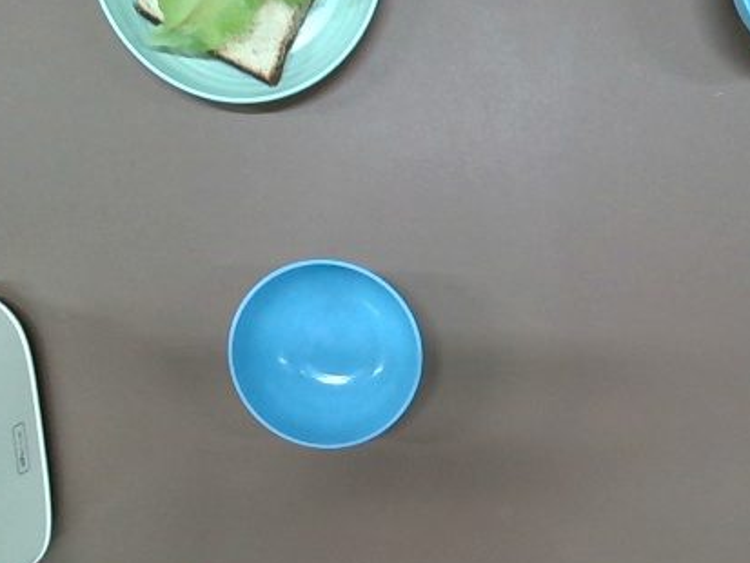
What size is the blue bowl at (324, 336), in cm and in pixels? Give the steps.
Real span ~ 13.8 cm
Edges: (229, 354), (422, 354)
Span in pixels = 422 - 229 = 193 px
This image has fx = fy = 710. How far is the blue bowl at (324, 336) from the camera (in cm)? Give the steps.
Distance = focal length * real span / span in pixels = 710 * 13.8 / 193 = 50.8 cm
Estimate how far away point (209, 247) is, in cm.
52.9
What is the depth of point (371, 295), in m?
0.52
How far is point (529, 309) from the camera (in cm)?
53.8
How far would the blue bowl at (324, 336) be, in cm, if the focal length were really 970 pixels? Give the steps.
Distance = focal length * real span / span in pixels = 970 * 13.8 / 193 = 69.4 cm
